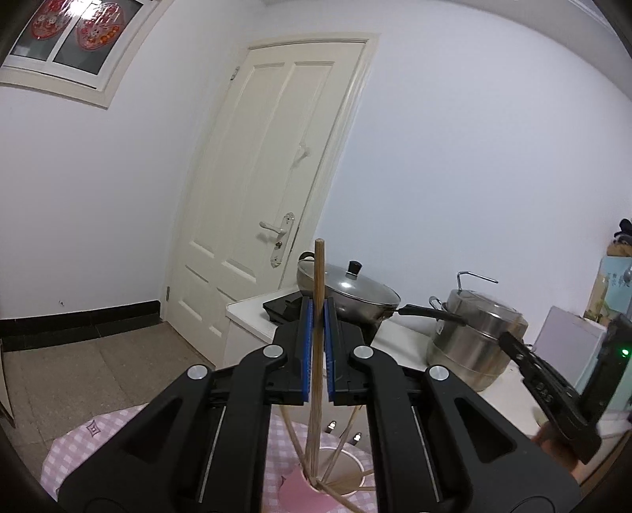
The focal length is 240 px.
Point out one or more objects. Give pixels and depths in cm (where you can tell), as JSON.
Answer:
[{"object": "pale cup", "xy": [348, 470]}, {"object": "pink sheet", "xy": [276, 458]}, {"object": "black cooktop", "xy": [283, 308], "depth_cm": 60.3}, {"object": "cream panelled door", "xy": [277, 178], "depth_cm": 109.8}]

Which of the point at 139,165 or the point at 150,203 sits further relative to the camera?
the point at 150,203

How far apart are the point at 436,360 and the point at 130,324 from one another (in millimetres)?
1716

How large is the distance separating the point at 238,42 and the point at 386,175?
1.43 metres

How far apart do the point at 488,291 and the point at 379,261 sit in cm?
45.3

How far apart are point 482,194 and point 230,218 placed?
116.6cm

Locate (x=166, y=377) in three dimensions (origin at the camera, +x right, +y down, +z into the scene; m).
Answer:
(-0.821, 0.732, 0.995)

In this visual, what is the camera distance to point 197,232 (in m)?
1.31

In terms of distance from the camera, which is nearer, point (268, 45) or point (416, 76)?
point (416, 76)

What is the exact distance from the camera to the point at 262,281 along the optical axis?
1122 millimetres

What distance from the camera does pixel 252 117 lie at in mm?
1173

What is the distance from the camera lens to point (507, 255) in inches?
28.12

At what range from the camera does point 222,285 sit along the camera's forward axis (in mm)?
1230

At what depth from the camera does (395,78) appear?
0.88 m

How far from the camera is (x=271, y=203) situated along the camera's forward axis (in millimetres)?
1107

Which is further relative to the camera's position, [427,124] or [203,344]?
[203,344]

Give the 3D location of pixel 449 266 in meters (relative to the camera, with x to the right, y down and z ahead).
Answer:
(0.486, 0.083, 0.808)

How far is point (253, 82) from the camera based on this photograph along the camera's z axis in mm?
1189
